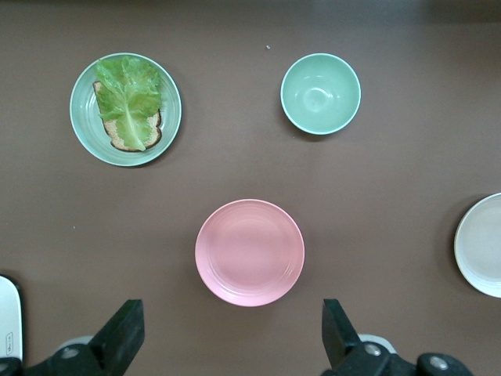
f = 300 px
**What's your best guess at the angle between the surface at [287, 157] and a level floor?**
~0°

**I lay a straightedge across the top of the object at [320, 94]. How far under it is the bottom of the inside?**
~3.3 centimetres

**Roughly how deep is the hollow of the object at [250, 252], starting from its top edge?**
~2.2 centimetres

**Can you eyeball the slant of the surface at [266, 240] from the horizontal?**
~3°

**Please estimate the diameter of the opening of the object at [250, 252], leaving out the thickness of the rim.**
~17.8 centimetres

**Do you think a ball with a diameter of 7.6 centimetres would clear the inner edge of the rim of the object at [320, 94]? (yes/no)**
Yes

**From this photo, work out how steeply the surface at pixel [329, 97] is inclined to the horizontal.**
~14°

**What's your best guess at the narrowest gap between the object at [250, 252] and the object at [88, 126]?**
~14.5 centimetres

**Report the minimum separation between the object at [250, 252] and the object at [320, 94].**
~14.2 centimetres

